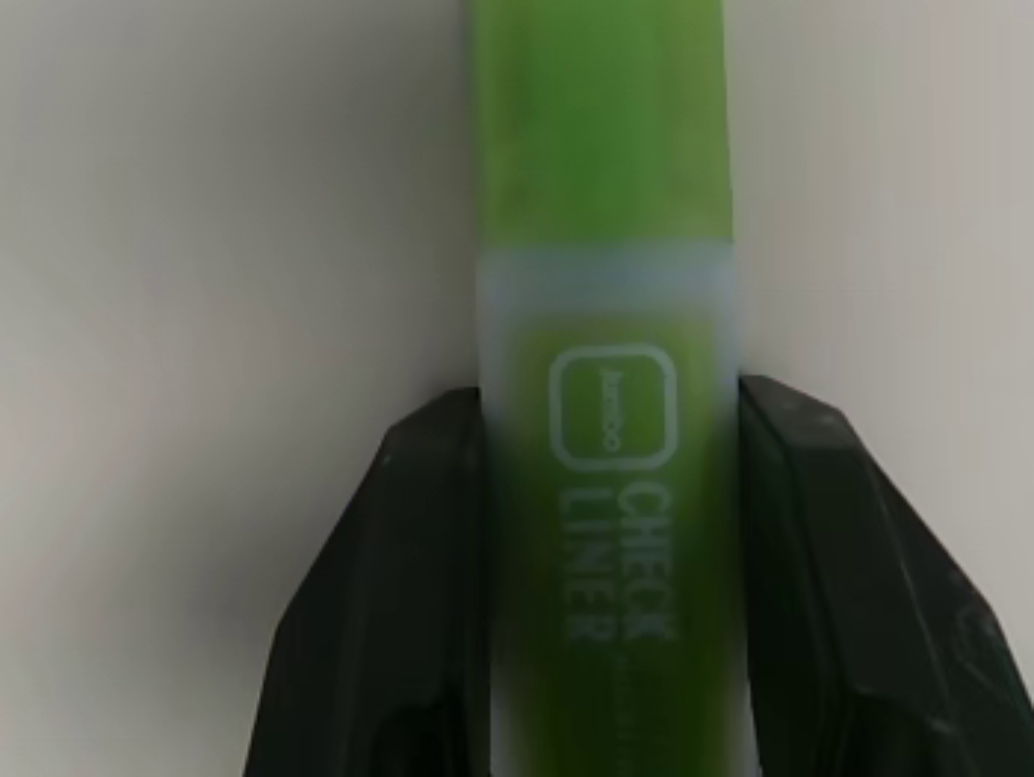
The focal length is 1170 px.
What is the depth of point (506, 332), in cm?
10.9
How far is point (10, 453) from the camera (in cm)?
12.5
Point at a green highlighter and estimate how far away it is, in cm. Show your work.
Pixel: (604, 193)
Endpoints: (487, 404), (735, 396)
Span in the image = √((735 − 487)² + (404 − 396)²) = 248 px
Real span ≈ 2.3 cm
Depth = focal length × real span / span in the image = 1170 × 2.3 / 248 = 10.9 cm
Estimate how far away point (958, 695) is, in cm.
7.9
